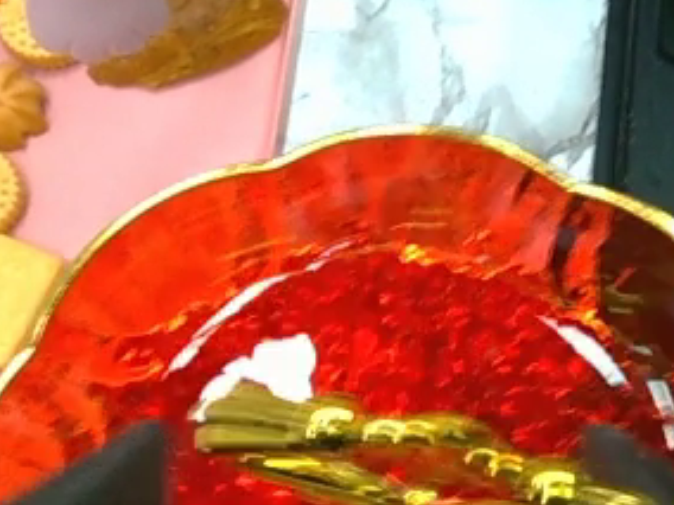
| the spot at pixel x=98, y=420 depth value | 182 mm |
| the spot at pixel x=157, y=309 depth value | 187 mm |
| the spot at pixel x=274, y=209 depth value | 191 mm |
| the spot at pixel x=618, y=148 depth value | 461 mm |
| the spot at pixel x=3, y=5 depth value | 469 mm |
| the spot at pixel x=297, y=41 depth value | 479 mm |
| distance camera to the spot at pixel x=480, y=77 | 475 mm |
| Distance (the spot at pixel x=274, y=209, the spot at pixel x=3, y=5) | 333 mm |
